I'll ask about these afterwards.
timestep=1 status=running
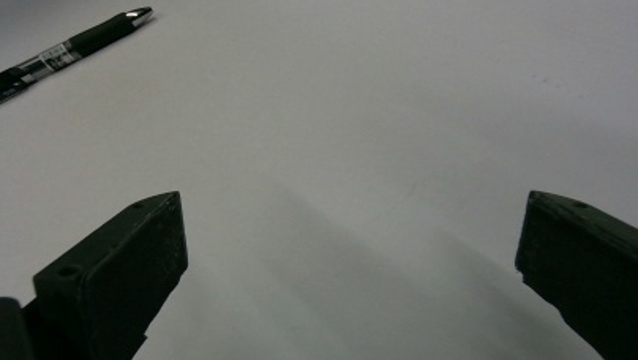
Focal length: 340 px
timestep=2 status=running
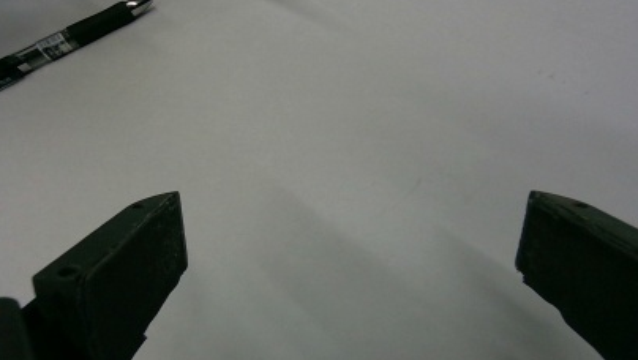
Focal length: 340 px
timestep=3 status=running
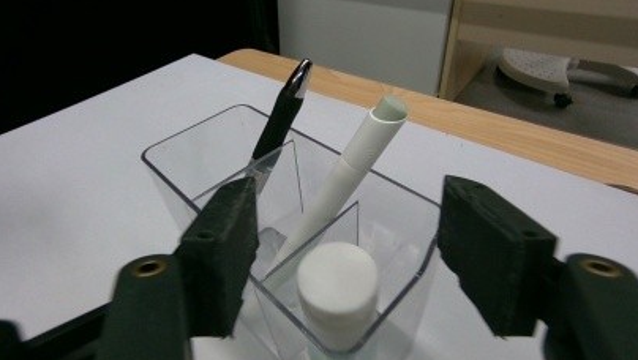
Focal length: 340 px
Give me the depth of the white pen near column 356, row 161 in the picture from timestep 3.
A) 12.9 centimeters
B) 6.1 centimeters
A)
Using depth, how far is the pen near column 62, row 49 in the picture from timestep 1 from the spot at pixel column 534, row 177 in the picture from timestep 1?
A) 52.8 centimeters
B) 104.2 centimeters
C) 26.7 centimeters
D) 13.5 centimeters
C)
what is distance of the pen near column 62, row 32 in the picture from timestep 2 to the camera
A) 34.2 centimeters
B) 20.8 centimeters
B)
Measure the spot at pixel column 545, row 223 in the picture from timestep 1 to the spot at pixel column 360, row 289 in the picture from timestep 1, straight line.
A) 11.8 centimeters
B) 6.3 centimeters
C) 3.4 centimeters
B)
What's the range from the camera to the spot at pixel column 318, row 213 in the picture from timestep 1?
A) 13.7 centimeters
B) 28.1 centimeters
A)
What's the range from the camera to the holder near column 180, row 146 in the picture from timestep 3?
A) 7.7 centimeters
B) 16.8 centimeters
B)
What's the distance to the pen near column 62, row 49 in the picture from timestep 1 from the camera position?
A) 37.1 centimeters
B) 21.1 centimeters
B)
